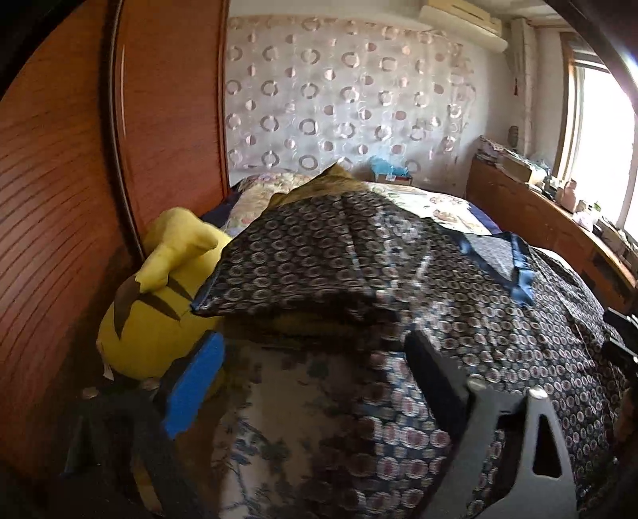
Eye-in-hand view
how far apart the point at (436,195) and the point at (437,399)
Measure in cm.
151.9 cm
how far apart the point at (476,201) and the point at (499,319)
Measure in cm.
210.4 cm
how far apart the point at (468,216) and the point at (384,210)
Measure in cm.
116.4 cm
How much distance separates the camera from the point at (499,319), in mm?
222 mm
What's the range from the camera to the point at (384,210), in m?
0.300 m
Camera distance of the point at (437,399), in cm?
7.0 cm
